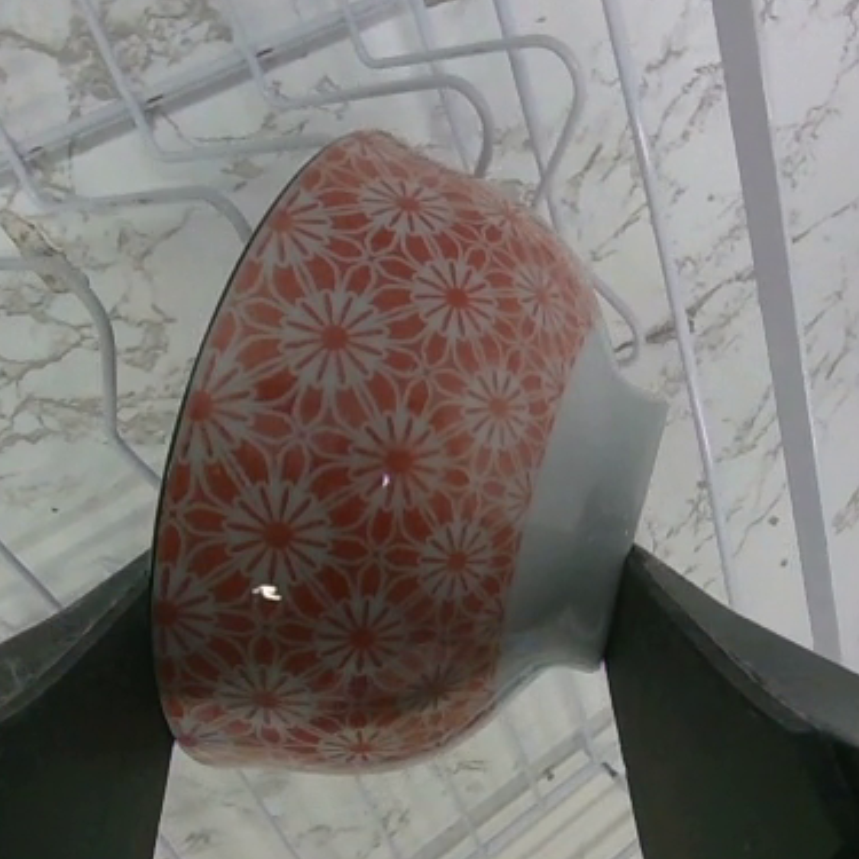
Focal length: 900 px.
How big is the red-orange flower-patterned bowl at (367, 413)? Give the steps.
True size ~ 9.2 cm
Edges: (330, 772), (482, 180)
Size in the image = sqrt((482 - 330)**2 + (772 - 180)**2) = 611 px
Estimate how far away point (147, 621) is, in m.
0.117
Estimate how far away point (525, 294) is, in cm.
12.7
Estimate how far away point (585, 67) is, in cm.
28.9
